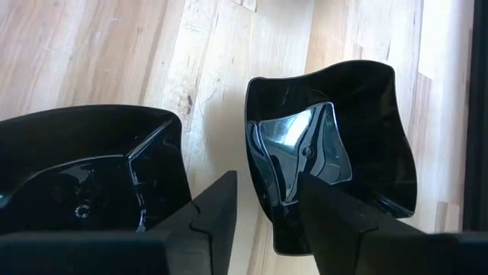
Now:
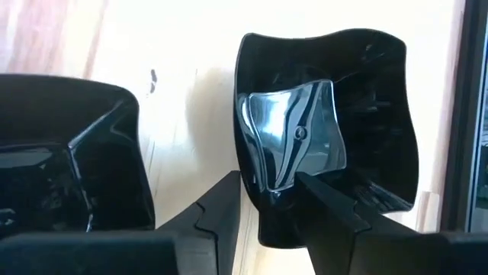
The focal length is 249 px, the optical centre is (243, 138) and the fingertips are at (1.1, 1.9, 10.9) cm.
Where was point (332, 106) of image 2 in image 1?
[335, 125]
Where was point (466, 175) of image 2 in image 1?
[485, 186]
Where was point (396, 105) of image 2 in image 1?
[389, 120]
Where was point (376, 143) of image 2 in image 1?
[376, 157]
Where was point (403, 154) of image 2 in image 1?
[401, 165]
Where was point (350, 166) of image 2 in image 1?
[355, 178]
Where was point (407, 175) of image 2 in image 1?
[406, 184]
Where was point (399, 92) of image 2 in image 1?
[392, 109]
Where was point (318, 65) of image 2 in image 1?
[320, 89]
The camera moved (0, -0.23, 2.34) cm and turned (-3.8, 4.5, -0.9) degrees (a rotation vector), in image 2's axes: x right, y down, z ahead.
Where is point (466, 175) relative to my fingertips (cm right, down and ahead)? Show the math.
In image 1: (485, 186)
Lens distortion: small
Corrected for the turn = (485, 186) rotated by (3.8, -4.5, 0.9) degrees = (447, 170)
Disparity in x = 447 − 466 = -19 px
Pixels from centre = 447 − 243 = 204 px
Depth = (focal length × move right − pixels from centre × move ahead) ÷ disparity = (249 × 0 − 204 × 2.34) ÷ (-19) = (0 − 477.36) ÷ (-19) = -477.36 ÷ (-19) = 25.1 cm
Right of the camera ≈ 22.7 cm
Down from the camera ≈ 3.7 cm
From the fingertips = (right, down, depth) − fingertips = (22.7, 3.7, 25.1) − (1.1, 1.9, 10.9) = (21.6, 1.8, 14.2) cm
If I closed now, would that point be between the fingertips? no
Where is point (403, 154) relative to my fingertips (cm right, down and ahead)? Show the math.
In image 1: (401, 165)
Lens distortion: small
Corrected for the turn = (401, 165) rotated by (3.8, -4.5, 0.9) degrees = (374, 150)
Disparity in x = 374 − 403 = -29 px
Pixels from centre = 374 − 243 = 131 px
Depth = (focal length × move right − pixels from centre × move ahead) ÷ disparity = (249 × 0 − 131 × 2.34) ÷ (-29) = (0 − 306.54) ÷ (-29) = -306.54 ÷ (-29) = 10.6 cm
Right of the camera = (x − centre x) × depth ÷ focal length = (403 − 243) × 10.6 ÷ 249 = 6.8 cm
Down from the camera = (y − centre y) × depth ÷ focal length = (154 − 138) × 10.6 ÷ 249 = 0.7 cm
From the fingertips = (right, down, depth) − fingertips = (6.8, 0.7, 10.6) − (1.1, 1.9, 10.9) = (5.7, -1.2, -0.3) cm
If I closed now, would that point be between the fingertips? no
